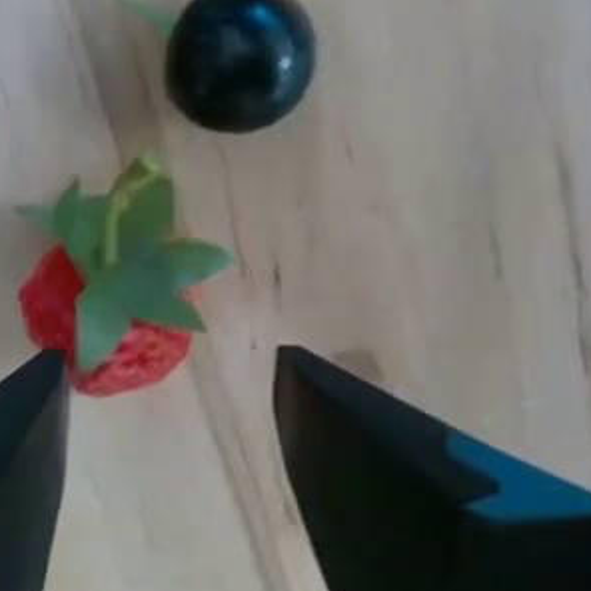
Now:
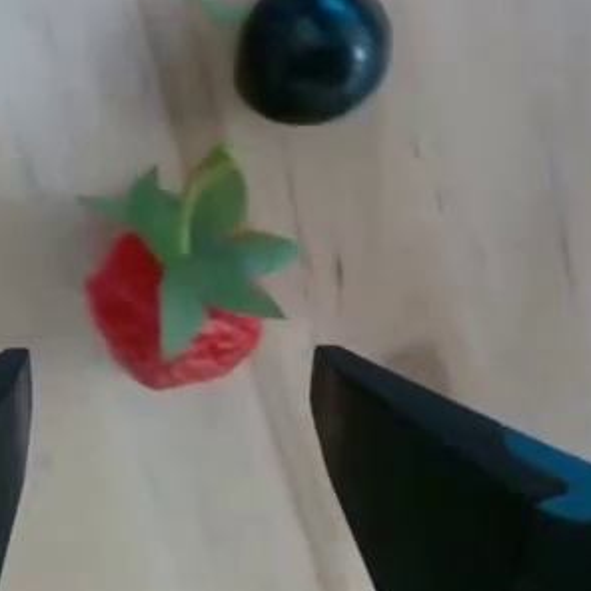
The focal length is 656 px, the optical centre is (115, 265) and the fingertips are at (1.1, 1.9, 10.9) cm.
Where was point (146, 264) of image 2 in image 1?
[70, 276]
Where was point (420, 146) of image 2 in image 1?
[354, 152]
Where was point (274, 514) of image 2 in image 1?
[217, 515]
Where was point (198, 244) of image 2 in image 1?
[125, 253]
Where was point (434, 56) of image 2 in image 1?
[366, 64]
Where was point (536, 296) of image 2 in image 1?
[470, 300]
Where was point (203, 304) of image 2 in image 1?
[126, 315]
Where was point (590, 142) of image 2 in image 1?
[519, 150]
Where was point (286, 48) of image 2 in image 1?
[213, 59]
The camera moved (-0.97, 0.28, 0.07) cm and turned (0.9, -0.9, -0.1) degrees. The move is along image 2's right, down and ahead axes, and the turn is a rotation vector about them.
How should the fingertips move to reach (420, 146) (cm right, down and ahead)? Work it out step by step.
Same point in image 1: (354, 152)
Lens distortion: small
With the camera's turn undone = (354, 152) rotated by (-0.9, 0.9, 0.1) degrees = (365, 162)
Disparity in x = 365 - 420 = -55 px
Pixels from centre = 365 - 115 = 250 px
Depth = (focal length * move right - pixels from centre * move ahead) / disparity = (656 * (-0.97) - 250 * 0.07) / (-55) = (-636.32 - 17.5) / (-55) = -653.82 / (-55) = 11.9 cm
Right of the camera = (x - centre x) * depth / focal length = (420 - 115) * 11.9 / 656 = 5.5 cm
Down from the camera = (y - centre y) * depth / focal length = (146 - 265) * 11.9 / 656 = -2.2 cm
From the fingertips = (right, down, depth) - fingertips = (5.5, -2.2, 11.9) - (1.1, 1.9, 10.9) = (4.4, -4.1, 1.0) cm
Would closing now pinch that exact spot? no
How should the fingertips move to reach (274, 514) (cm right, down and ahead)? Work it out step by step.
Same point in image 1: (217, 515)
Lens distortion: small
With the camera's turn undone = (217, 515) rotated by (-0.9, 0.9, 0.1) degrees = (228, 528)
Disparity in x = 228 - 274 = -46 px
Pixels from centre = 228 - 115 = 113 px
Depth = (focal length * move right - pixels from centre * move ahead) / disparity = (656 * (-0.97) - 113 * 0.07) / (-46) = (-636.32 - 7.91) / (-46) = -644.23 / (-46) = 14.0 cm
Right of the camera = (x - centre x) * depth / focal length = (274 - 115) * 14.0 / 656 = 3.4 cm
Down from the camera = (y - centre y) * depth / focal length = (514 - 265) * 14.0 / 656 = 5.3 cm
From the fingertips = (right, down, depth) - fingertips = (3.4, 5.3, 14.0) - (1.1, 1.9, 10.9) = (2.3, 3.4, 3.1) cm
Would closing now pinch that exact spot? no
